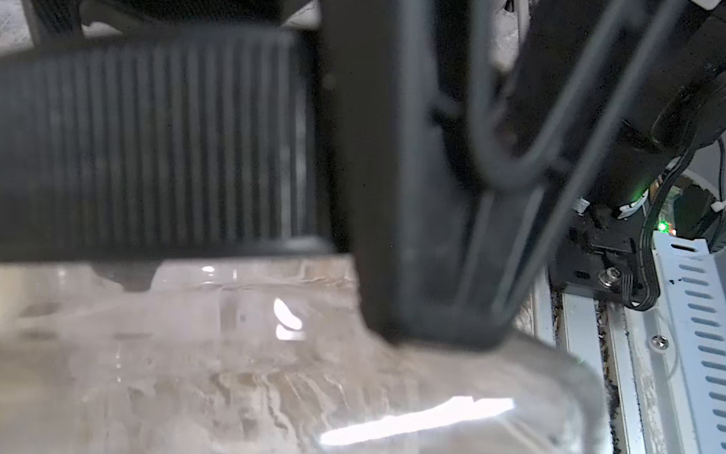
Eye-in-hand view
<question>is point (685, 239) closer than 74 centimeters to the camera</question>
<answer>yep</answer>
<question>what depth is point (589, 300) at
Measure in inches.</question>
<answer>15.7 inches</answer>
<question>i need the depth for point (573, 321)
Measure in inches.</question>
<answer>15.1 inches</answer>
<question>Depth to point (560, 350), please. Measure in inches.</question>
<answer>14.4 inches</answer>
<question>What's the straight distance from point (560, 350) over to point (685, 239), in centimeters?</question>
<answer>15.8 centimeters</answer>
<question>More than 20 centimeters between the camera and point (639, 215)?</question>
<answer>yep</answer>
